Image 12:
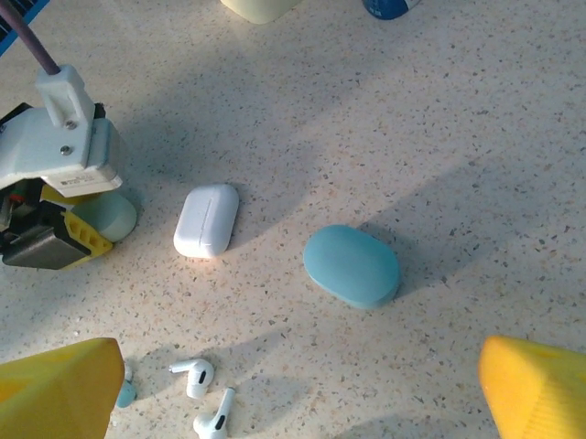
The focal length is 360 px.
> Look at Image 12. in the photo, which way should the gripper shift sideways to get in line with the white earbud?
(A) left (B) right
(A) left
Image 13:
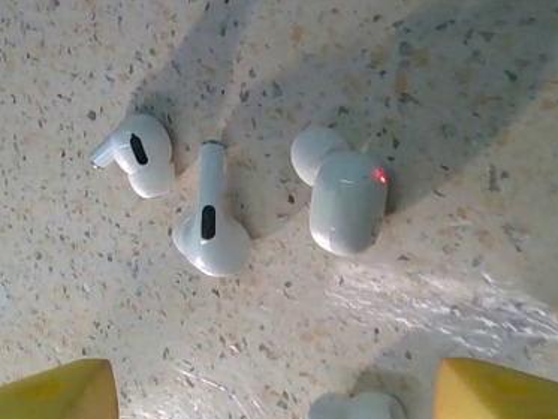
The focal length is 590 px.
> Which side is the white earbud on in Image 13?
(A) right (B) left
(B) left
